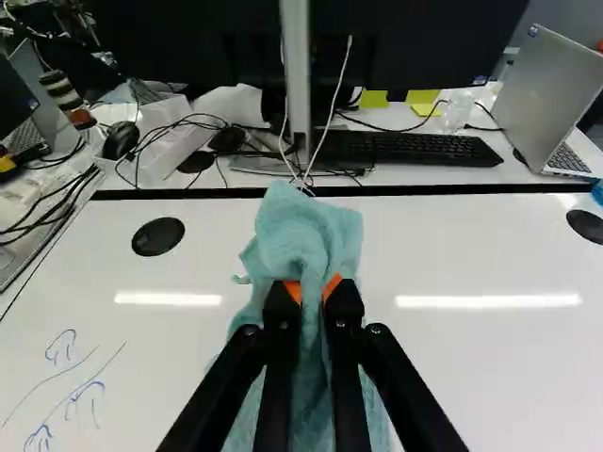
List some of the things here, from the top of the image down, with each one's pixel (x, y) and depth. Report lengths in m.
- black monitor: [399, 44], 0.405 m
- yellow sticky note: [427, 96], 0.527 m
- yellow sticky note: [369, 99], 0.528 m
- yellow sticky note: [421, 109], 0.694 m
- clear plastic bottle: [457, 112], 0.572 m
- black computer mouse: [122, 137], 0.498 m
- black keyboard: [338, 145], 0.526 m

